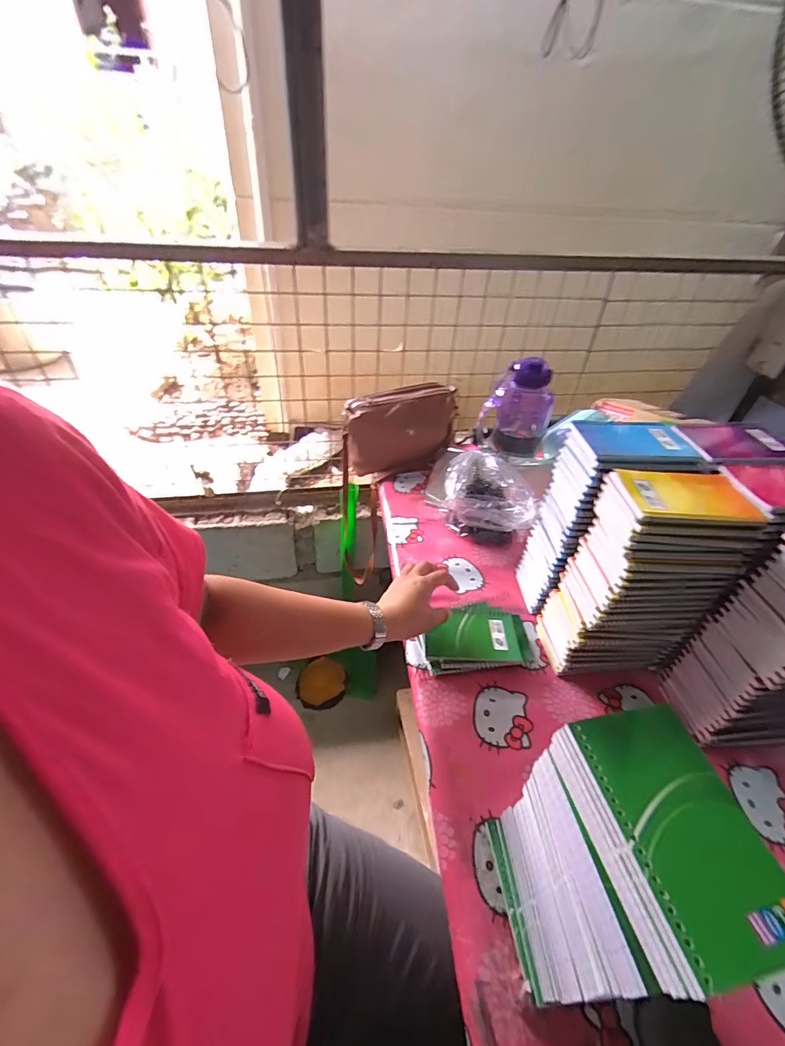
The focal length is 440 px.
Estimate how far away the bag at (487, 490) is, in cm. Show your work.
Endpoints: (425, 499), (536, 499)
Actual size ≈ 20.7 cm
Apparent size = 536 - 425 = 111 px
Distance = focal length · actual size / apparent size = 440 · 20.7 / 111 = 82.1 cm
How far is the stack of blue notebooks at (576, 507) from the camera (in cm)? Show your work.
Endpoints: (517, 583), (690, 441)
Actual size ≈ 31.9 cm
Apparent size = √((690 - 517)² + (583 - 441)²) = 224 px
Distance = focal length · actual size / apparent size = 440 · 31.9 / 224 = 62.7 cm
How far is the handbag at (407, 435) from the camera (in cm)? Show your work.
Endpoints: (345, 429), (453, 429)
Actual size ≈ 23.6 cm
Apparent size = 453 - 345 = 108 px
Distance = focal length · actual size / apparent size = 440 · 23.6 / 108 = 96.1 cm
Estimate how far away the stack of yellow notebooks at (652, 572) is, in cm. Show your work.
Endpoints: (555, 672), (767, 517)
Actual size ≈ 32.9 cm
Apparent size = √((767 - 555)² + (672 - 517)²) = 263 px
Distance = focal length · actual size / apparent size = 440 · 32.9 / 263 = 55.0 cm
